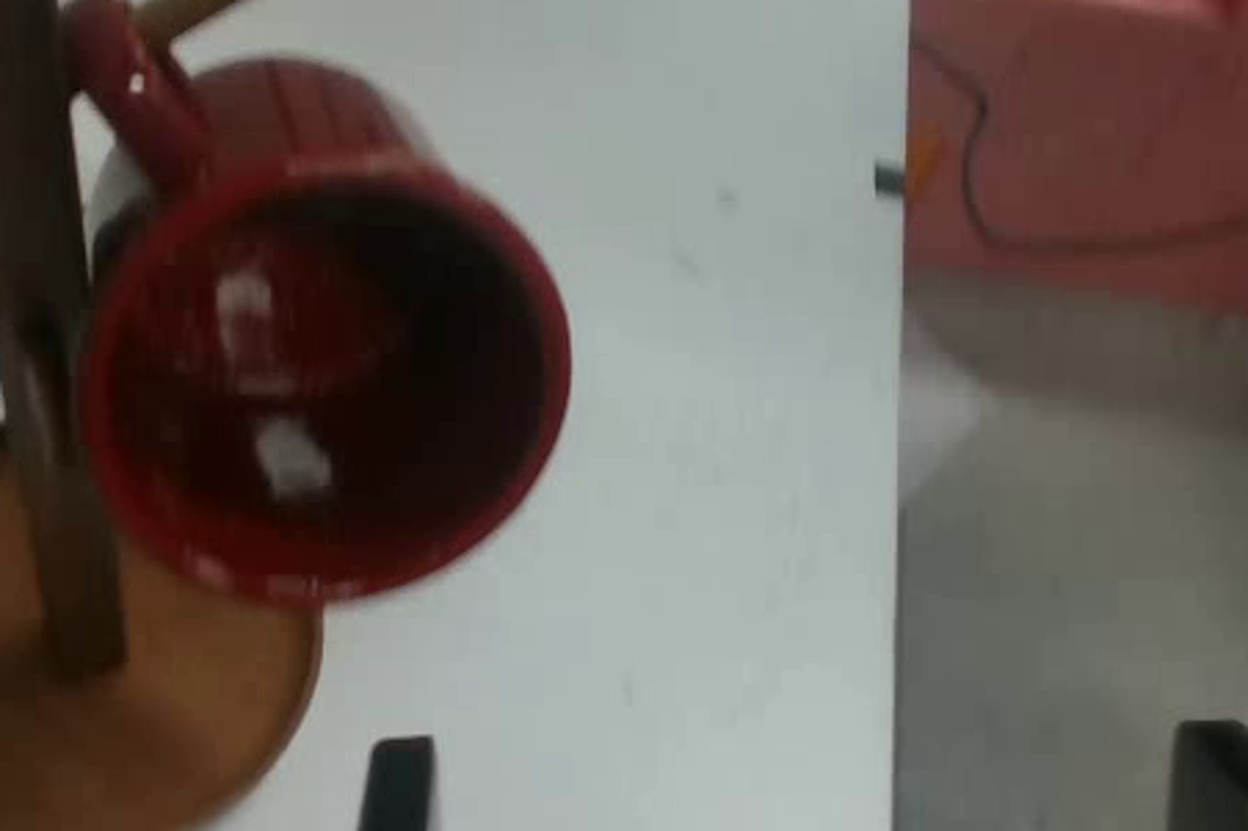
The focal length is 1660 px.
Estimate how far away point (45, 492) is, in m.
0.433
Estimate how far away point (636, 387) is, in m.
0.643
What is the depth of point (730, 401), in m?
0.646
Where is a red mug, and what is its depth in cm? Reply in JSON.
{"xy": [327, 365], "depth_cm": 42.3}
